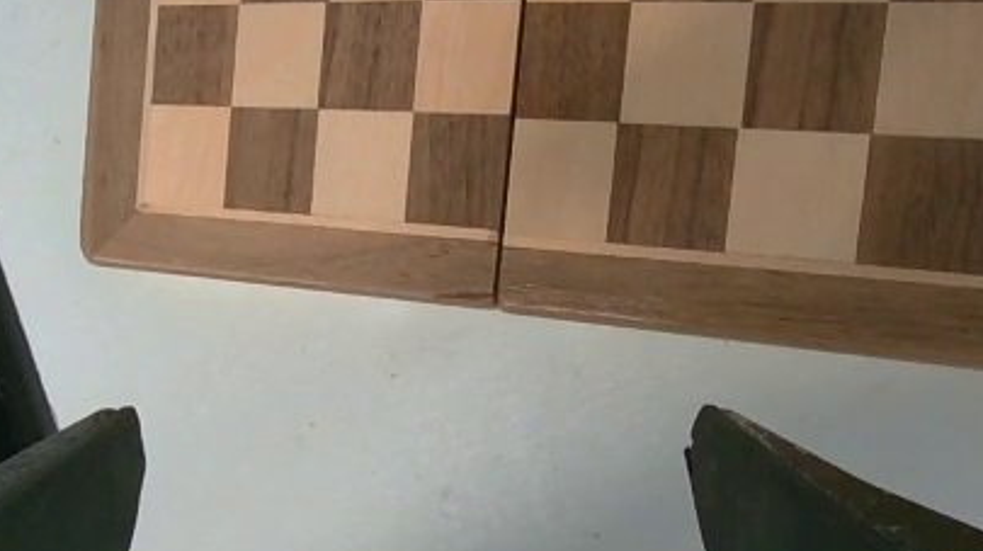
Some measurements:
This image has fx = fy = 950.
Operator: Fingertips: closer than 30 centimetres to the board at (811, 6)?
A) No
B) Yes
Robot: B) Yes
